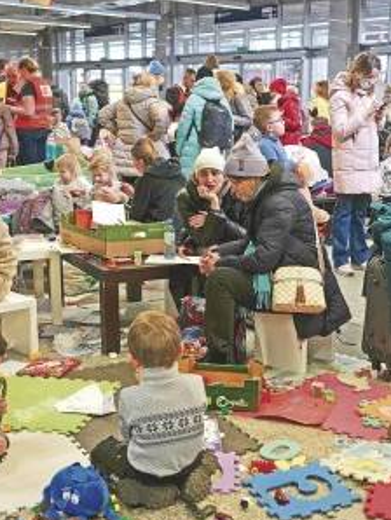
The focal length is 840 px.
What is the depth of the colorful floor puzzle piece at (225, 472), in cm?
333.5
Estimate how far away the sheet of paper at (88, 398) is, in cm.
401.6
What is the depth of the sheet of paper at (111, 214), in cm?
506.2
